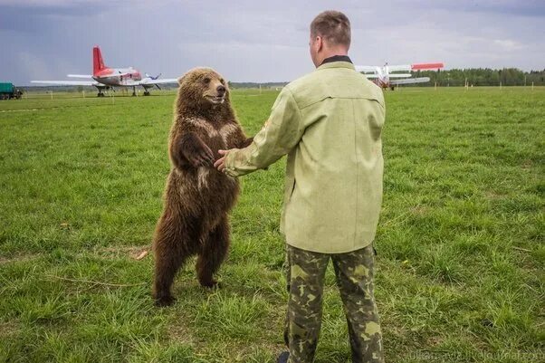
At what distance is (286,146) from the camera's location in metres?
2.96

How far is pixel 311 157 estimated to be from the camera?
2857 millimetres

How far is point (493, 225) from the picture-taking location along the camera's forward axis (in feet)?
21.7

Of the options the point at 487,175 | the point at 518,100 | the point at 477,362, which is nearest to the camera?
the point at 477,362

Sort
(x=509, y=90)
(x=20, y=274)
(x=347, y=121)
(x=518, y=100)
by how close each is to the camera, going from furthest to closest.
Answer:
(x=509, y=90) → (x=518, y=100) → (x=20, y=274) → (x=347, y=121)

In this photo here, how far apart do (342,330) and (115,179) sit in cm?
717

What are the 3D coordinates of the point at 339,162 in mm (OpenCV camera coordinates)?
(412, -116, 2820)

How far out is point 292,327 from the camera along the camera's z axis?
3.16 metres

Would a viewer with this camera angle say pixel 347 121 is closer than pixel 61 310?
Yes

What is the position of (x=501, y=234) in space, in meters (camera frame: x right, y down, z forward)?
(3.15, 0.74, 6.36)

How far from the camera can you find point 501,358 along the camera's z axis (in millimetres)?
3680

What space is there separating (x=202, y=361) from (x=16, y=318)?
207 centimetres

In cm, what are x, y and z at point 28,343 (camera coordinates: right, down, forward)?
(-216, 143, 408)

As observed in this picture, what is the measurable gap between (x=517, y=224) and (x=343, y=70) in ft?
16.8

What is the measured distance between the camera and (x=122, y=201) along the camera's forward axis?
837 cm

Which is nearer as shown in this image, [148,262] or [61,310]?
[61,310]

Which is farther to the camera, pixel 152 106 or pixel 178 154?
pixel 152 106

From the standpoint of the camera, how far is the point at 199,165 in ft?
13.2

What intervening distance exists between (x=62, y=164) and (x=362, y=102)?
10533 millimetres

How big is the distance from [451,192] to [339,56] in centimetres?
625

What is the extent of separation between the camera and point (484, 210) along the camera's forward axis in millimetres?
7336

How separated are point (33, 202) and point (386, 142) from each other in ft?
31.5

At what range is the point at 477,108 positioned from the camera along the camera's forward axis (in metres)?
23.0
